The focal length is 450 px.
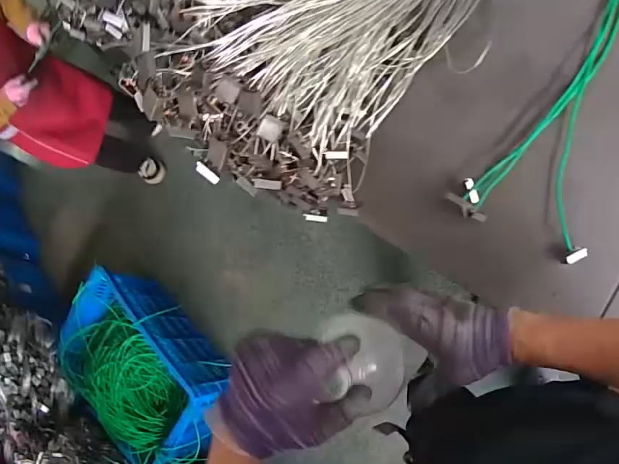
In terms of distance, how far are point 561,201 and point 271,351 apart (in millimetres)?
473

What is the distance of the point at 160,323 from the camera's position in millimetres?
1466

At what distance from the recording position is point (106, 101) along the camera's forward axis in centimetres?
135.5

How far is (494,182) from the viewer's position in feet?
1.931

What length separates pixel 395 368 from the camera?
40.6 cm

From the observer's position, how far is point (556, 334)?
14.30 inches

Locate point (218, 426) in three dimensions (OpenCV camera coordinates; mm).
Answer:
(-84, 155, 336)

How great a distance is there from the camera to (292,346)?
0.318 meters

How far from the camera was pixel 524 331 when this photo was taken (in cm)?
38.7

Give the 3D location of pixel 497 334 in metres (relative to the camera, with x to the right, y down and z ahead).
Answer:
(0.180, 0.105, 0.405)

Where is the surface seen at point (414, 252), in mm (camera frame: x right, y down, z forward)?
(170, 34, 709)

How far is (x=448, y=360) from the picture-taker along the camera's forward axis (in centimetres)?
40.1

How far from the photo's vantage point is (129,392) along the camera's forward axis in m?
1.337
